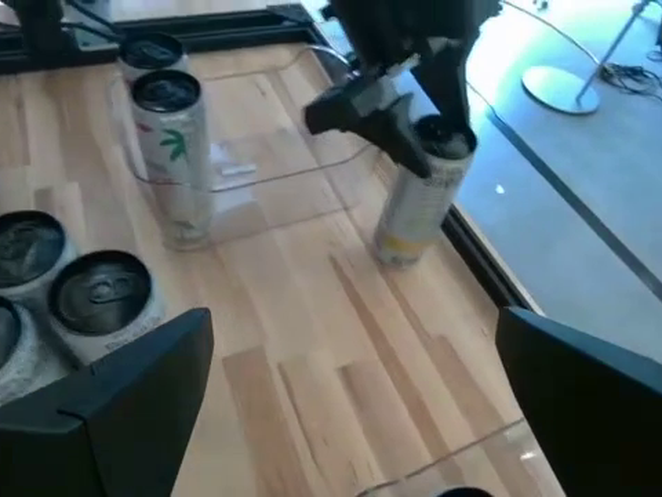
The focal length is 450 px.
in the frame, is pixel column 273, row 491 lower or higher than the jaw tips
lower
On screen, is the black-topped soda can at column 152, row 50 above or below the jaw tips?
above
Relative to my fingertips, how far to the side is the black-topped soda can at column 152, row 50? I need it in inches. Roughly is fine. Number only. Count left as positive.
6
